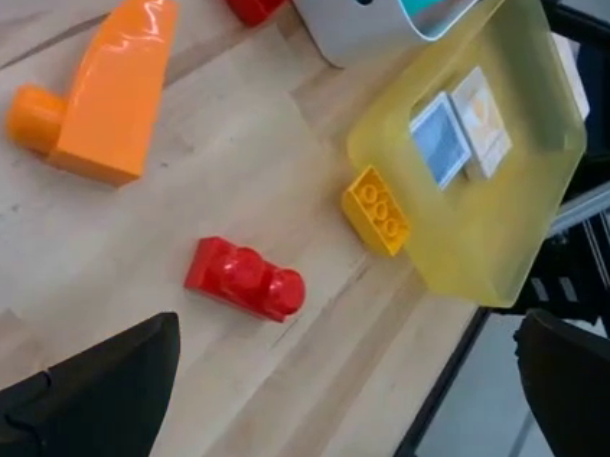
[request] Relative to the orange wedge, is the camera's pointing error a rightward one?
[reply] yes
[request] A crop window starts centred on the image; to bring it closer to the orange wedge, should it slide right or left?
[reply] left
[request] Viewing this photo on a small screen that starts at the top and scrolls down, which of the red block seen at [247, 277] or the orange wedge comes into view first?
[reply] the orange wedge
